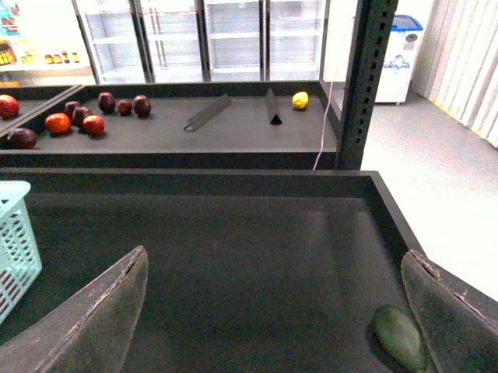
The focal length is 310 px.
Is the green oval fruit seen at (401, 336) at a distance of less than 10 inches from the tips of the gripper fingers?
no
